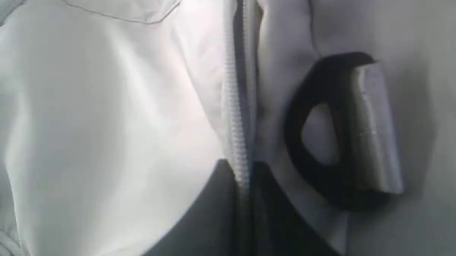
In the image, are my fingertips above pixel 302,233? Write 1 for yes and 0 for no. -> 1
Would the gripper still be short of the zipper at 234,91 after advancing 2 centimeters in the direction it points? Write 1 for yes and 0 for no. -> 0
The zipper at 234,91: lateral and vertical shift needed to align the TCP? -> 0.2 centimeters to the left; 3.0 centimeters up
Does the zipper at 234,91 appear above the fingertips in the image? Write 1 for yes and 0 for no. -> 1
